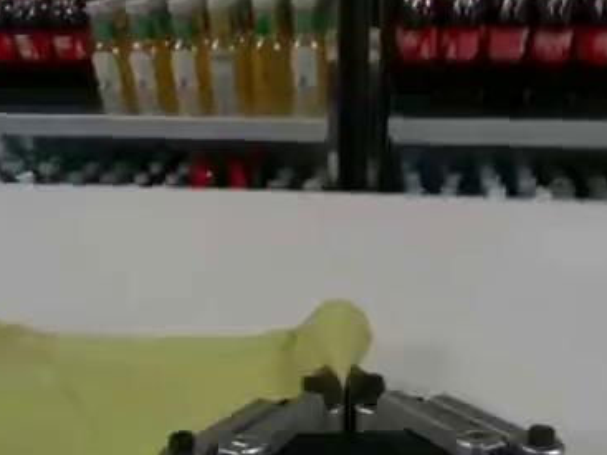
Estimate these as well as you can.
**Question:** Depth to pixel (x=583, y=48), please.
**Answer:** It's 0.853 m away.

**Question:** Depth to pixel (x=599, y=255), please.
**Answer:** It's 0.366 m away.

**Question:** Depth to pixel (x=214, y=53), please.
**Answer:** It's 0.965 m away.

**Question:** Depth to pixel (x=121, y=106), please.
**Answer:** It's 1.030 m away.

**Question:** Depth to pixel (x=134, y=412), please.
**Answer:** It's 0.240 m away.

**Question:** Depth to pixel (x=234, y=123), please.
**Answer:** It's 0.977 m away.

